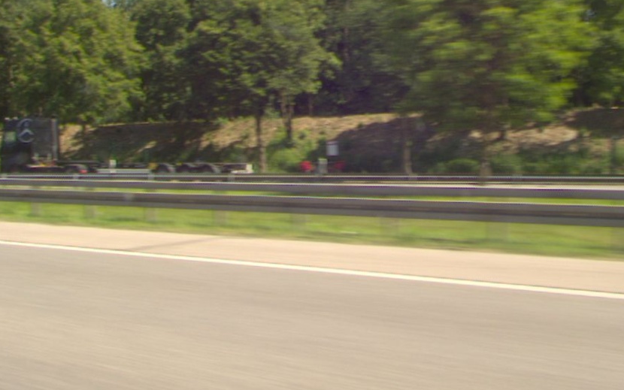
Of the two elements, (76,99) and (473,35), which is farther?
(76,99)

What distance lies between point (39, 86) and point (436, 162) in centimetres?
2573

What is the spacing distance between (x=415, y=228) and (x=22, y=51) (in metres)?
41.4

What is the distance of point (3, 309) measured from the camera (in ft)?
24.4

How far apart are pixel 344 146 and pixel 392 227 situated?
129 ft

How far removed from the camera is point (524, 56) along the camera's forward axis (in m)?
24.2

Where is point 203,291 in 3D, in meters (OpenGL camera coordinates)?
(-1.19, -1.01, -8.31)

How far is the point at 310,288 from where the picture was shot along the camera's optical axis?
327 inches

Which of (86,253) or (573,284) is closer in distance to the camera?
(573,284)

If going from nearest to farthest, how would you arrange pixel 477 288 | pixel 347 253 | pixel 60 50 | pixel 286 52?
1. pixel 477 288
2. pixel 347 253
3. pixel 286 52
4. pixel 60 50

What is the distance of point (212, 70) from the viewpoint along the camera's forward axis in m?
44.8

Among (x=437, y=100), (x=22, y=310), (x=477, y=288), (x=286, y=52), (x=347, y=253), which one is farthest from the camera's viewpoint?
(x=286, y=52)

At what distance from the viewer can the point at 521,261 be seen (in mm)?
10349

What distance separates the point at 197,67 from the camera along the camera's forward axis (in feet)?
148

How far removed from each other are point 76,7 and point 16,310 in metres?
44.8

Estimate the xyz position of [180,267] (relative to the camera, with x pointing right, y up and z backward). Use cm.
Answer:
(-174, -92, -1002)

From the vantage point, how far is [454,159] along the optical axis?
46938 mm

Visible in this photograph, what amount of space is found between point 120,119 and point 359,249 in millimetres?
64069

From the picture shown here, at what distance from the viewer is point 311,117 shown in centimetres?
5797

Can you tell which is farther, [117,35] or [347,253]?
[117,35]

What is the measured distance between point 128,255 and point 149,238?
7.85ft

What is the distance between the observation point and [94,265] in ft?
34.2

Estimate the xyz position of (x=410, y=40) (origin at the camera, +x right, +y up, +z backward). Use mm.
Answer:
(2948, 4456, -21689)
